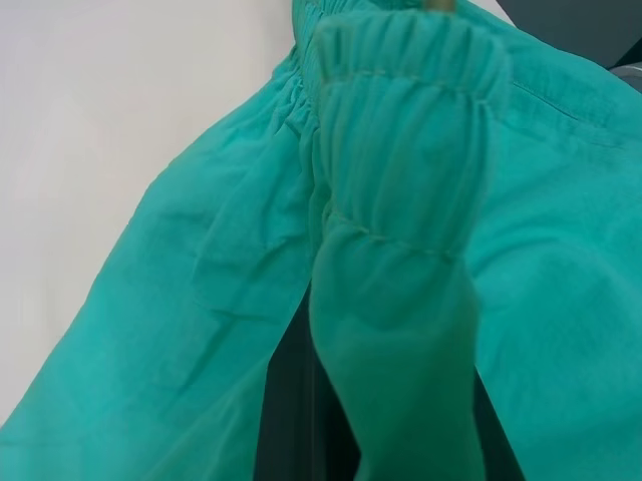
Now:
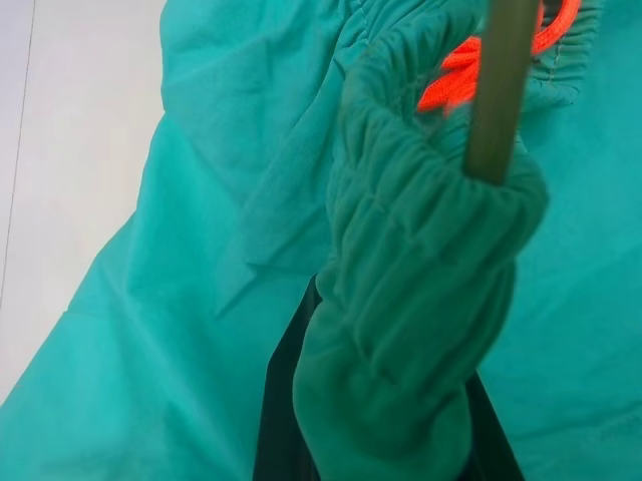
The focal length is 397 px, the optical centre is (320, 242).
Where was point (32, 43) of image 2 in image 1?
out of view
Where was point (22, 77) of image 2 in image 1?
out of view
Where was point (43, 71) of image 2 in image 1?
out of view
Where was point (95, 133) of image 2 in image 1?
out of view
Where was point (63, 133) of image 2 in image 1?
out of view
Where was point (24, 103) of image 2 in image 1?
out of view
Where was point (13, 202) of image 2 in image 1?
out of view
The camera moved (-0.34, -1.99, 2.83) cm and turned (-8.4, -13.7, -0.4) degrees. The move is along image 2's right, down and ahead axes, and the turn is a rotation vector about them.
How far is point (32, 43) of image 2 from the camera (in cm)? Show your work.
In image 1: out of view, so can't triangulate
Estimated depth ≈ 28.2 cm
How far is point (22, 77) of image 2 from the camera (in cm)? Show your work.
In image 1: out of view, so can't triangulate
Estimated depth ≈ 27.7 cm
